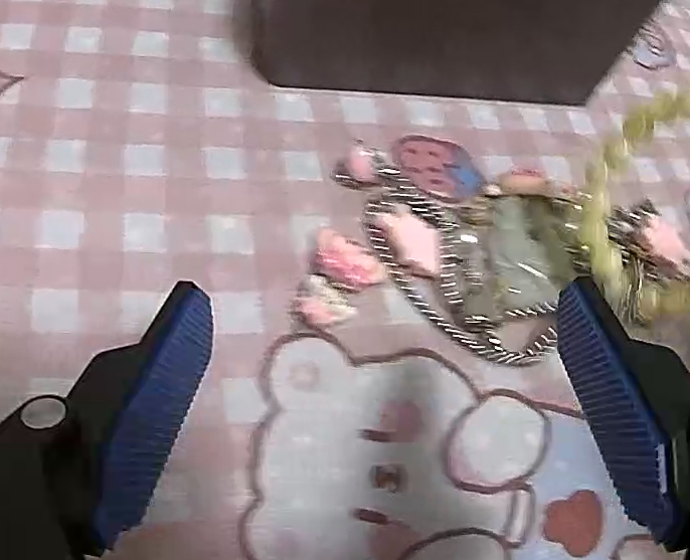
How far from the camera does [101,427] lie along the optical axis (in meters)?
0.08

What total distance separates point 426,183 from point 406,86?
0.126 feet

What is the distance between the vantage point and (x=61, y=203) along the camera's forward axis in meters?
0.16

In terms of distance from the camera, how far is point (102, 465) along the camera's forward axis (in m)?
0.07

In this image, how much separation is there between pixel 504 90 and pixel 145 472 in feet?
0.62

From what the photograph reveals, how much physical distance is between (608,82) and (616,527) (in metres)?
0.19

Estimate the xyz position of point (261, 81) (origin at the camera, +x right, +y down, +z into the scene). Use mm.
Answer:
(-29, -65, 199)

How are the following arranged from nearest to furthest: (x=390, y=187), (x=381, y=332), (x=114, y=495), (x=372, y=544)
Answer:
(x=114, y=495) < (x=372, y=544) < (x=381, y=332) < (x=390, y=187)

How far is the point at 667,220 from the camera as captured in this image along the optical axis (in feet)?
0.73

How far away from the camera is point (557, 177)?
0.711 ft

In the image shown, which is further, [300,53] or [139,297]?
[300,53]

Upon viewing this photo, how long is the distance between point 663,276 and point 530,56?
0.09 meters

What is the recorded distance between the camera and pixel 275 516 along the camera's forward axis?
5.61 inches

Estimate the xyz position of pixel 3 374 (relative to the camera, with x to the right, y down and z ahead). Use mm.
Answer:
(-83, 28, 137)

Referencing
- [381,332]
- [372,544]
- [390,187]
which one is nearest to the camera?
[372,544]

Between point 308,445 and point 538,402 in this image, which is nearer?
point 308,445

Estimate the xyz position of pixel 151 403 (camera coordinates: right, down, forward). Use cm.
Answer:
(-2.9, 2.0, 9.2)

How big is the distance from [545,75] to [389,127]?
6.6 cm

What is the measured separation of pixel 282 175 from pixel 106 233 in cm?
5.6

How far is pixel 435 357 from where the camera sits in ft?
0.57

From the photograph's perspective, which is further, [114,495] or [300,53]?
[300,53]

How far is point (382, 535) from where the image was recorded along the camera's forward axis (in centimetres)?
14.7

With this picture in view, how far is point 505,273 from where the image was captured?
0.628 feet
